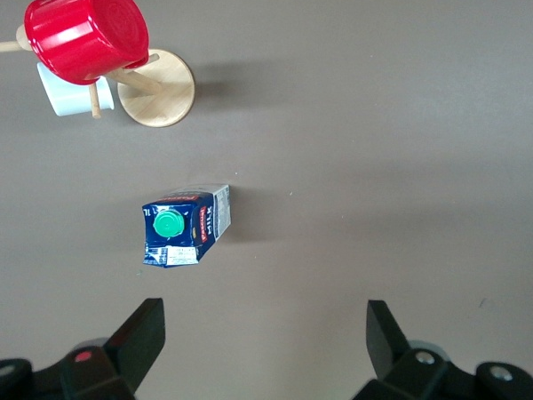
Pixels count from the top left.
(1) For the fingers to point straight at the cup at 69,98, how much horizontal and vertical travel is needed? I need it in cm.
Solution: The planar move that aligns the end effector with the cup at 69,98 is 25.6 cm left and 15.2 cm up.
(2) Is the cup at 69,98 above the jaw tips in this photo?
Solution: Yes.
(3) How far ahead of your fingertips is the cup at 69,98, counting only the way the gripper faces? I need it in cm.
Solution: The cup at 69,98 lies ahead of the gripper tips, along the gripper axis, by 26.6 cm.
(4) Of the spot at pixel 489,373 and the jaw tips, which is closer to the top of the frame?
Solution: The jaw tips are closer to the top edge than the spot at pixel 489,373.
